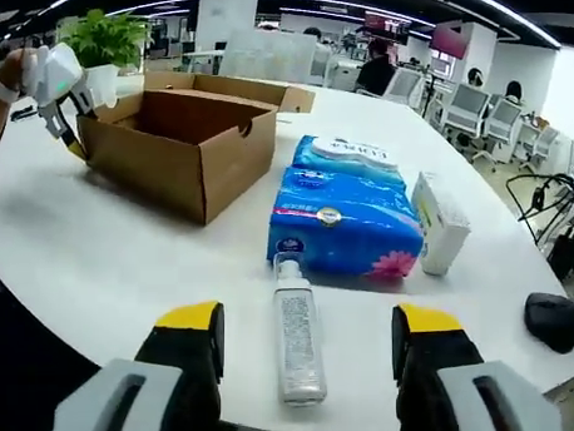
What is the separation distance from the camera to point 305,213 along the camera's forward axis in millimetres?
214

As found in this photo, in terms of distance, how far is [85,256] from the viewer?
210 millimetres

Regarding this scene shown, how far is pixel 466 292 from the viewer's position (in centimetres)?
22.5

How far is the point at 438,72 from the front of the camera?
2.765 m

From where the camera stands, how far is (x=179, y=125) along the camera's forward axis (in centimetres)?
42.0

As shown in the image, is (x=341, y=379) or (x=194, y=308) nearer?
(x=194, y=308)

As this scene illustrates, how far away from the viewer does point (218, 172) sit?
25.8cm

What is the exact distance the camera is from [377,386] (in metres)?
0.154

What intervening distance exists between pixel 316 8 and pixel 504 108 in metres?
4.635

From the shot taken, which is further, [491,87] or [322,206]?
[491,87]

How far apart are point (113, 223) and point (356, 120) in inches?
24.90

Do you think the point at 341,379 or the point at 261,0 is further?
the point at 261,0

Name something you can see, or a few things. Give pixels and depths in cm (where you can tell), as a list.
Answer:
- brown cardboard shoe box (184, 147): 22.6 cm
- potted plant (105, 40): 55.5 cm
- soft blue tissue pack (345, 219): 21.3 cm
- mouse (554, 320)
- white round table (103, 247): 22.4 cm
- clear bottle (301, 341)

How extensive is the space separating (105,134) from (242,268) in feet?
0.821

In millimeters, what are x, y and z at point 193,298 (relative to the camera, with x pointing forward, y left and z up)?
(202, 77, -70)

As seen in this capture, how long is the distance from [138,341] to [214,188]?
0.543 feet

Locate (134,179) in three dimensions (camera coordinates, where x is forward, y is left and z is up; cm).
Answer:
(29.4, 19.4, 4.1)

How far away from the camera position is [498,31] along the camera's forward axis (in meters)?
3.345
